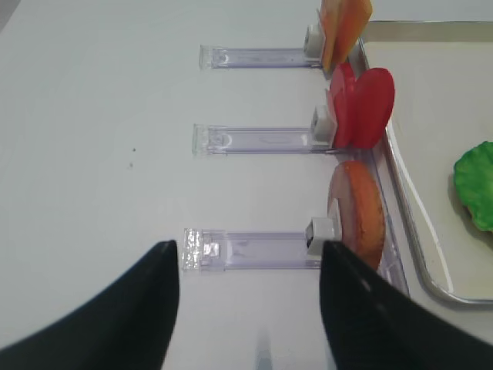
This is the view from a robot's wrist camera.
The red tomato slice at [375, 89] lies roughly 25.9 centimeters from the fingertips.
